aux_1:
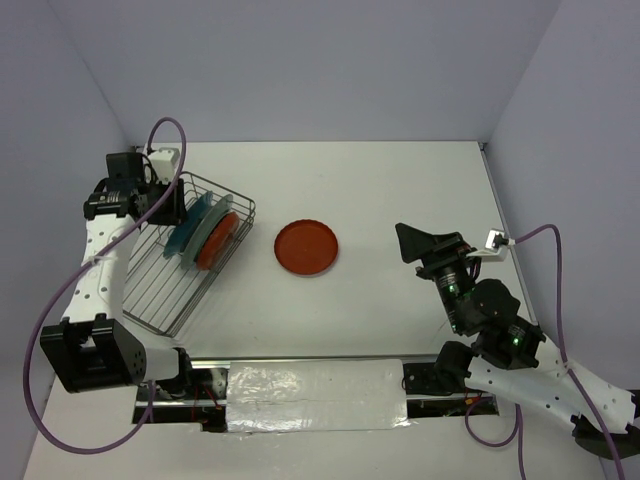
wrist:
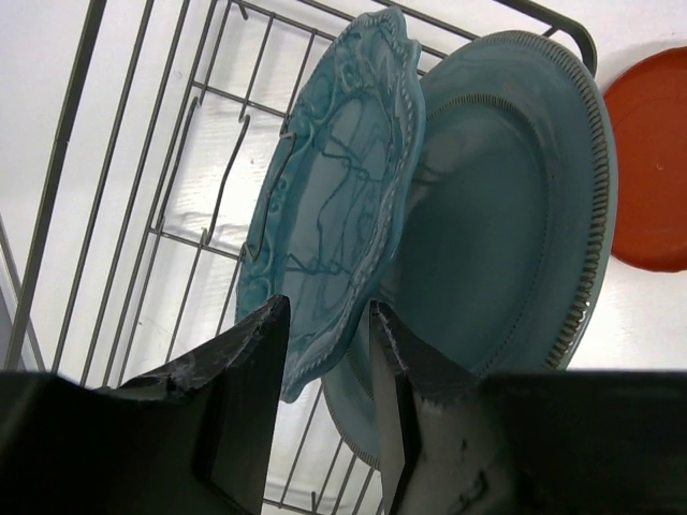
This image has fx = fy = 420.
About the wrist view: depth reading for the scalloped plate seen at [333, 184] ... 0.243 metres
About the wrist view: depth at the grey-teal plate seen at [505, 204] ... 0.174 metres
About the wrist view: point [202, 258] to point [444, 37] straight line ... 0.253 metres
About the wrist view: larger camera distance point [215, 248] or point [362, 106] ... point [215, 248]
